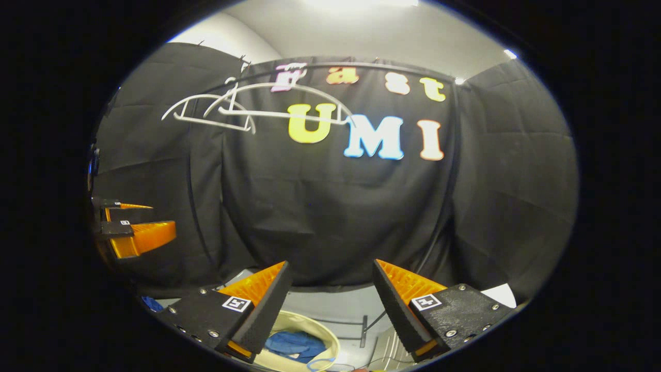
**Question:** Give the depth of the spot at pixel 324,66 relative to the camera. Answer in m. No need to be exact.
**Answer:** Roughly 0.31 metres.

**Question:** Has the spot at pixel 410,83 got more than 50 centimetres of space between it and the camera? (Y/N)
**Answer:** Y

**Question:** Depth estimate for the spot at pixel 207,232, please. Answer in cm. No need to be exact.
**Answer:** Maybe 83 centimetres.

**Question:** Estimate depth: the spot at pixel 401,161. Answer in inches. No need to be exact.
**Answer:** Depth: 35 inches.

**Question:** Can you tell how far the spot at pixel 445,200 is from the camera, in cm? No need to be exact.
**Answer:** About 88 centimetres from the camera.

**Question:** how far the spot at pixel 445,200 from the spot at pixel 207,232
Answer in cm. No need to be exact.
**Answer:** They're about 157 centimetres apart.

